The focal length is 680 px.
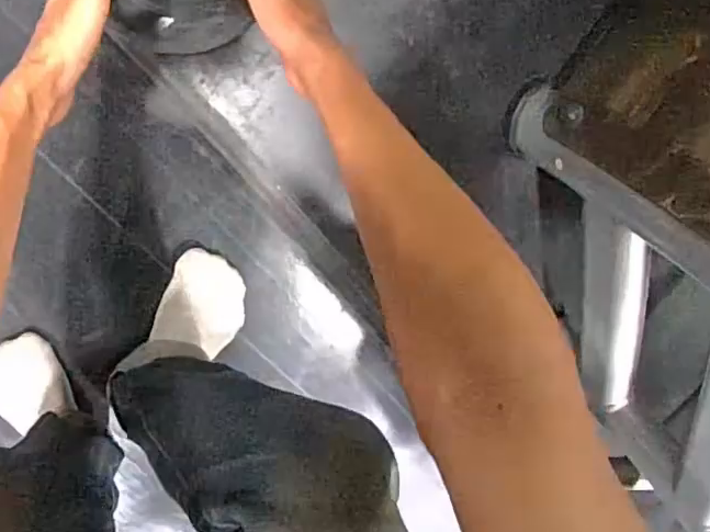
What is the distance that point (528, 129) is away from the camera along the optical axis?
2.572ft

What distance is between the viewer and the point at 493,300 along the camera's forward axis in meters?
0.308

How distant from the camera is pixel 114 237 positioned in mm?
666

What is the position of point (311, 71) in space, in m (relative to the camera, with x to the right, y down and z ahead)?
(-0.025, -0.124, 0.422)

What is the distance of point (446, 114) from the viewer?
76.3cm

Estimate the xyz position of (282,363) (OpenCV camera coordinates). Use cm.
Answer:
(-8.9, 12.4, 85.4)

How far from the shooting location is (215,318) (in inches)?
29.28

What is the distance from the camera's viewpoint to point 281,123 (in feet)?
2.246

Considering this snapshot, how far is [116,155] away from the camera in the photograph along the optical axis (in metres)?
0.621

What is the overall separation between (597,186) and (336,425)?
391 mm

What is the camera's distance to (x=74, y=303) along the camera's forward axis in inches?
26.92

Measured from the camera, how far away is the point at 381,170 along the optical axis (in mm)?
373

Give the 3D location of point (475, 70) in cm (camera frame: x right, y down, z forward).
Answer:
(14.5, -21.3, 73.9)
